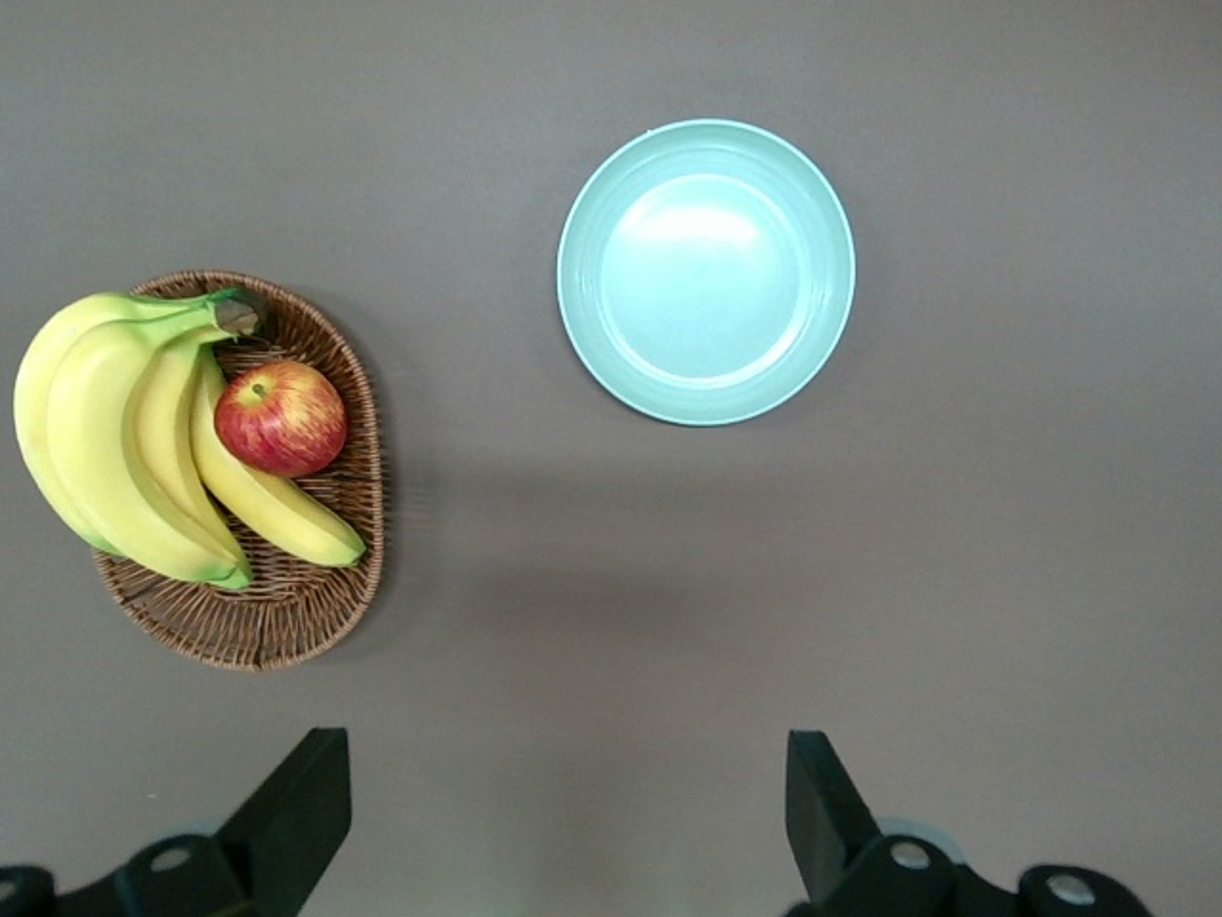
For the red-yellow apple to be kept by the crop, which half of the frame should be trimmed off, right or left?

Right.

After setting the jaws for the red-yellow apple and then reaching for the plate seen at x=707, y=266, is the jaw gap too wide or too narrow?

Too narrow.

